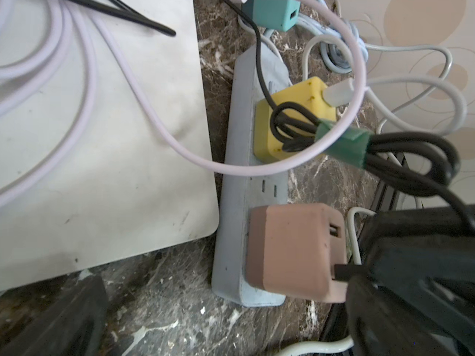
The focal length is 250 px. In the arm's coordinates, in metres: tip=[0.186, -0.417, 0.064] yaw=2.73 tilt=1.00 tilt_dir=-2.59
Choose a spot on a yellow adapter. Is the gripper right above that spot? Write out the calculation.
Yellow adapter: pixel (298, 92)
Going straight down, the gripper lands at: (155, 272)
Gap right in the image ≈ 0.053 m
Gap up in the image ≈ 0.094 m
Image right, in the arm's axes = (cos(yaw), sin(yaw)) = (cos(2.73), sin(2.73)) = (-0.916, 0.400)
Image up, in the arm's axes = (-sin(yaw), cos(yaw)) = (-0.400, -0.916)
Move = gap right * image right + gap up * image up = 0.053 * (-0.916, 0.400) + 0.094 * (-0.400, -0.916) = (-0.086, -0.065) m
Goal = tip + move = (0.186, -0.417) + (-0.086, -0.065) = (0.100, -0.482) m
Distance to move = sqrt((-0.086)^2 + (-0.065)^2) = 0.108 m
Lined up (within 0.02 m)? 0.108 >= 0.02, so no
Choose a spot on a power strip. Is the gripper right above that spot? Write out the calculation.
Power strip: pixel (235, 197)
Going straight down, the gripper lands at: (155, 272)
Gap right in the image ≈ 0.044 m
Gap up in the image ≈ 0.040 m
Image right, in the arm's axes = (cos(yaw), sin(yaw)) = (cos(2.73), sin(2.73)) = (-0.916, 0.400)
Image up, in the arm's axes = (-sin(yaw), cos(yaw)) = (-0.400, -0.916)
Move = gap right * image right + gap up * image up = 0.044 * (-0.916, 0.400) + 0.040 * (-0.400, -0.916) = (-0.056, -0.019) m
Goal = tip + move = (0.186, -0.417) + (-0.056, -0.019) = (0.130, -0.436) m
Distance to move = sqrt((-0.056)^2 + (-0.019)^2) = 0.059 m
Lined up (within 0.02 m)? 0.059 >= 0.02, so no
